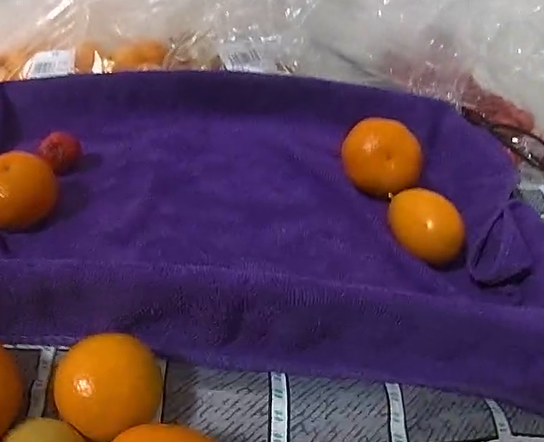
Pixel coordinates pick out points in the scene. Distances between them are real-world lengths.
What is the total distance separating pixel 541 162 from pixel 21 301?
1.179ft

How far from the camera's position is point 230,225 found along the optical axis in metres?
0.216

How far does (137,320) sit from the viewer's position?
145 millimetres

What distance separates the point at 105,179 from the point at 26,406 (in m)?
0.140

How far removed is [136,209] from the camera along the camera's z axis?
0.724 ft

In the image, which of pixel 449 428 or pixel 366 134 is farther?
pixel 366 134

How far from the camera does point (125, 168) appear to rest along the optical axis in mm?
252

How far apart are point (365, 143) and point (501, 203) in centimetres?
7.6

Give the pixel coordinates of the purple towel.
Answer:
[228,260]

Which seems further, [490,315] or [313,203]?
[313,203]

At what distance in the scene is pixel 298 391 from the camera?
0.490 feet

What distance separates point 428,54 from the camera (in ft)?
1.035

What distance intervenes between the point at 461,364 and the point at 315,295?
0.199 ft

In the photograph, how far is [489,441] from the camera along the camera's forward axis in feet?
0.459

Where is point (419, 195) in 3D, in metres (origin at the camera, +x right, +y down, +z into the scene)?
(0.069, -0.015, 0.210)

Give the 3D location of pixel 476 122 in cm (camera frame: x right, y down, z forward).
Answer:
(15.6, -8.2, 32.8)

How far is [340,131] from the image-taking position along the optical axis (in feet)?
0.993

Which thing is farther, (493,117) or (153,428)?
(493,117)
